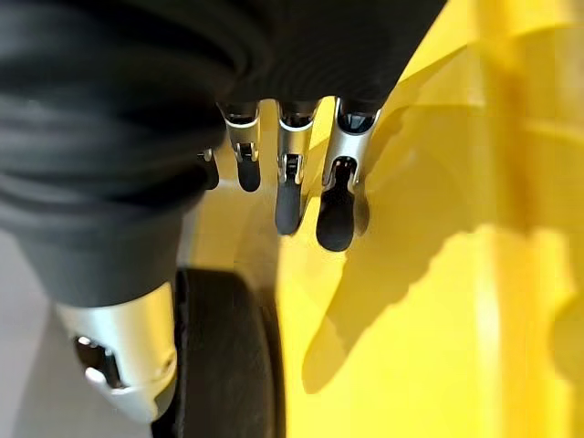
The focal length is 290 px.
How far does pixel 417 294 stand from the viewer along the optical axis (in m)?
0.117

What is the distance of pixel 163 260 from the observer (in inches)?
2.57

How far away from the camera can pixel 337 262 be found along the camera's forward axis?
14.9cm

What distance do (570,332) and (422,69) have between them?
0.108 metres

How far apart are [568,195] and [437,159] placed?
0.136 ft

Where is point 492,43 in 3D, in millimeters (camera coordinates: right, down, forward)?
(78, -69, 104)

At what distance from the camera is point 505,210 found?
98 millimetres

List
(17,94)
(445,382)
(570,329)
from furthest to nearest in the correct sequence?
(445,382)
(570,329)
(17,94)

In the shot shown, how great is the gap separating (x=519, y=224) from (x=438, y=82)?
6.3 cm

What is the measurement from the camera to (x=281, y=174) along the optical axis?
14.3 centimetres

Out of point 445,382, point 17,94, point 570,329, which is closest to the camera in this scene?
point 17,94

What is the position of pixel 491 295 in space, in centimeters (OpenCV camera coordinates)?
(7.3, 2.1, 9.9)

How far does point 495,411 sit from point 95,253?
0.415ft

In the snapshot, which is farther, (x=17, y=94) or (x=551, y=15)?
(x=551, y=15)

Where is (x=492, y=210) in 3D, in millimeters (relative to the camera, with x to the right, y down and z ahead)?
(74, -8, 100)

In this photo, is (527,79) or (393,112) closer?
(527,79)

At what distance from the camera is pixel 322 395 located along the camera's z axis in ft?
0.490

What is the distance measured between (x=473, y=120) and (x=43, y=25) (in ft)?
0.407

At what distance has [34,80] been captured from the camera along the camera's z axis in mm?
38

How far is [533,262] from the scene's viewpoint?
9.2 centimetres

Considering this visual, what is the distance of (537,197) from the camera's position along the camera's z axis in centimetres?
9.3

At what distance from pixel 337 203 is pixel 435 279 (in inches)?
1.91
